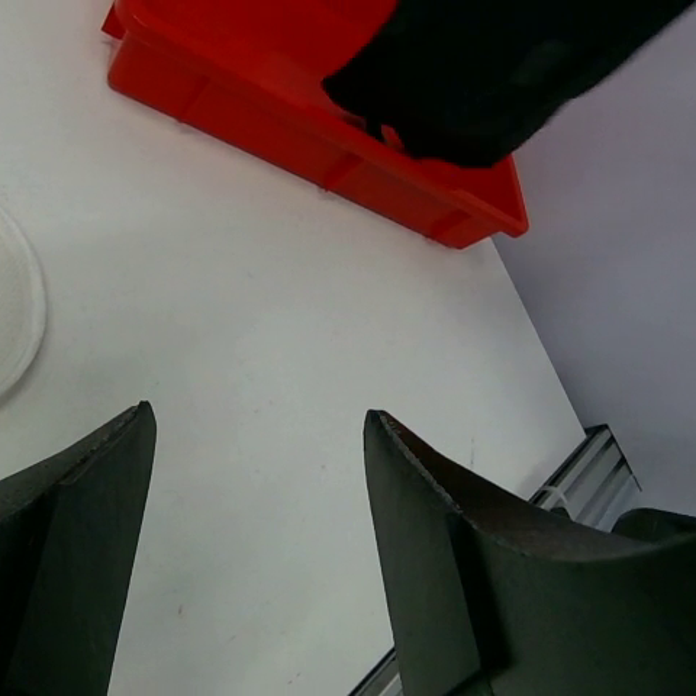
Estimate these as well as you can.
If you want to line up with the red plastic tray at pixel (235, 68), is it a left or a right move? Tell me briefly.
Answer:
Hmm, left.
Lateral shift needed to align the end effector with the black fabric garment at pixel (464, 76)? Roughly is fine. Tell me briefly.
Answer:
That's 14 centimeters right.
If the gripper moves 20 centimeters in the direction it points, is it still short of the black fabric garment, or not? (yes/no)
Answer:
Yes
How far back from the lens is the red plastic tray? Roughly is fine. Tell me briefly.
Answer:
39 centimeters or so.
